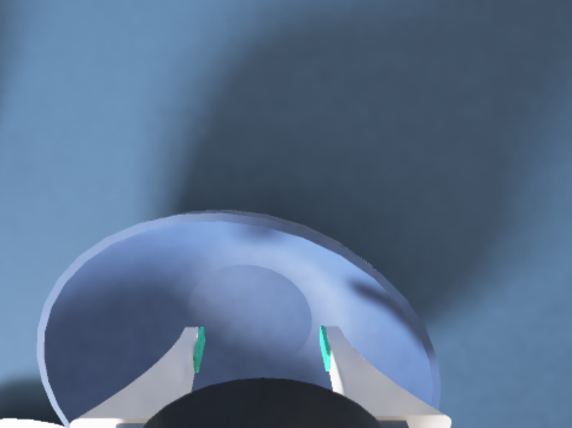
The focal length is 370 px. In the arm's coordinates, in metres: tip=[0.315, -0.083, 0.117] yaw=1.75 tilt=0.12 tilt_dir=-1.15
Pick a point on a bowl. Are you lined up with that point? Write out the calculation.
Bowl: at (237, 304)
Spot straight below the gripper: (269, 293)
Gap right in the image ~ -0.017 m
Gap up in the image ~ -0.008 m
Image right, in the arm's axes = (cos(yaw), sin(yaw)) = (cos(1.75), sin(1.75)) = (-0.178, 0.984)
Image up, in the arm's axes = (-sin(yaw), cos(yaw)) = (-0.984, -0.178)
Move = gap right * image right + gap up * image up = -0.017 * (-0.178, 0.984) + (-0.008) * (-0.984, -0.178) = (0.011, -0.015) m
Target = tip + move = (0.315, -0.083) + (0.011, -0.015) = (0.326, -0.098) m
Distance to move = sqrt(0.011**2 + (-0.015)**2) = 0.019 m
Lined up (within 0.02 m)? 0.019 < 0.02, so yes
